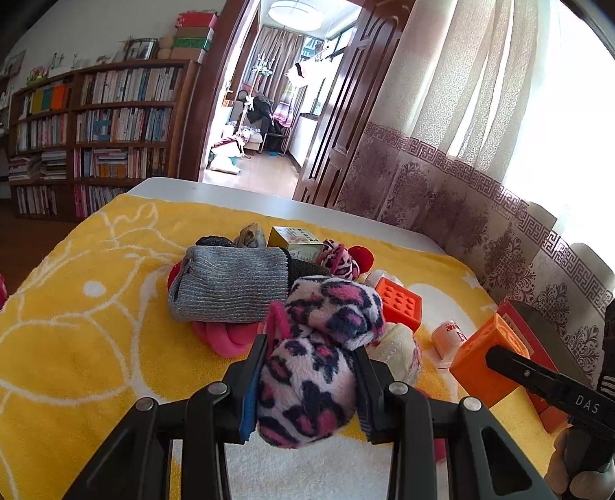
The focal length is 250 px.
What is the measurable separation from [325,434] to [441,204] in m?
0.71

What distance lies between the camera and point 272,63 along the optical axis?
330.0cm

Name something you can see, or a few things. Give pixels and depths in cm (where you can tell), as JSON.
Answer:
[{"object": "yellow towel", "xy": [80, 315]}, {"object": "pink leopard-print plush", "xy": [313, 356], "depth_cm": 8.4}]

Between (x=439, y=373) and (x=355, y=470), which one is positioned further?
(x=439, y=373)

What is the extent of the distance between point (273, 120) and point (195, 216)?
4263mm

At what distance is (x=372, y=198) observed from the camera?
0.90 m

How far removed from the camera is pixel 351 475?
11.4 centimetres

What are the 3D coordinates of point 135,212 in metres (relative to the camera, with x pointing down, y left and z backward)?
(-0.065, 0.264, -0.317)

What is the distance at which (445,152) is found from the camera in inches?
23.20

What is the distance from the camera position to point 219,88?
1.29m

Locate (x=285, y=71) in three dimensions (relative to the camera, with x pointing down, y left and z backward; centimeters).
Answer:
(-302.0, 35.7, -342.0)

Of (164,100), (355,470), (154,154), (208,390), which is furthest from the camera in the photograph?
(154,154)

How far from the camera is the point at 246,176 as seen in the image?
2.99 meters

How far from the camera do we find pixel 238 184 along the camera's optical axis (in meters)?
2.68

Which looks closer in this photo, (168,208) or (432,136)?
(168,208)

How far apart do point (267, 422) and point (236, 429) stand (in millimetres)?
18

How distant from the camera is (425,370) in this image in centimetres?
22.1
